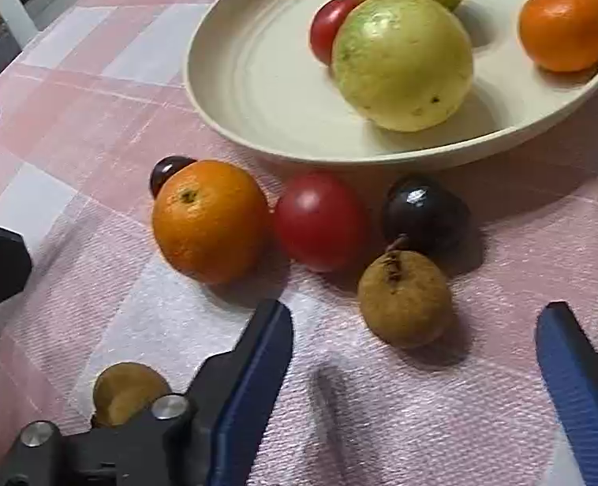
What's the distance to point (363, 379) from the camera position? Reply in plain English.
It's roughly 5.1in from the lens.
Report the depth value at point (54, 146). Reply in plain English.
It's 10.2in away.
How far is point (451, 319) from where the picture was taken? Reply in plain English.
Depth: 5.1in.
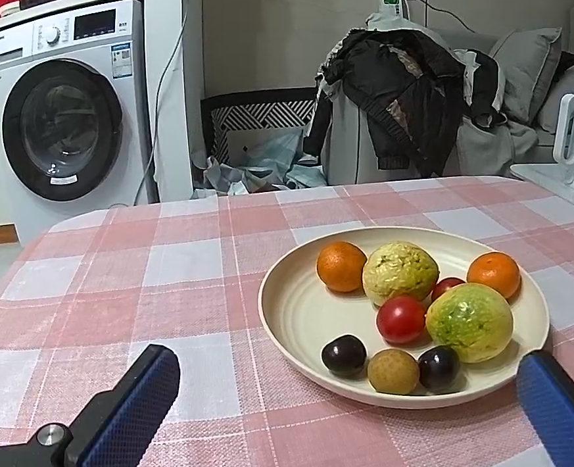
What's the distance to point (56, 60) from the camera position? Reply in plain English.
It's roughly 44.9in from the lens.
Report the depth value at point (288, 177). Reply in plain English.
It's 69.4in away.
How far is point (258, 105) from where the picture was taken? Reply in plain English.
Depth: 73.1in.
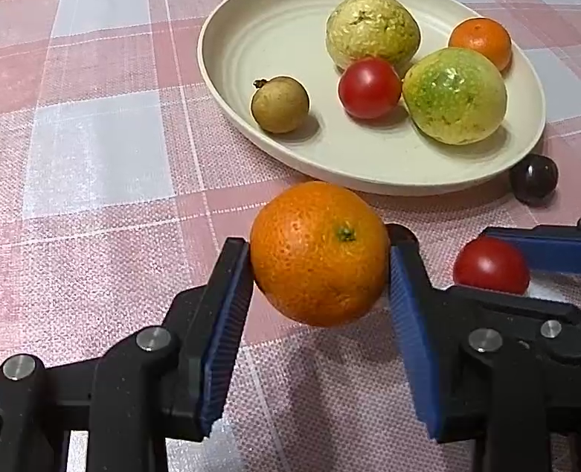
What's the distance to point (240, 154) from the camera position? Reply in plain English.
It's roughly 8.7in from the lens.
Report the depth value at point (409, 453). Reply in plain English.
It's 5.8in away.
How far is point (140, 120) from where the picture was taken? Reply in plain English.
Depth: 9.0in.
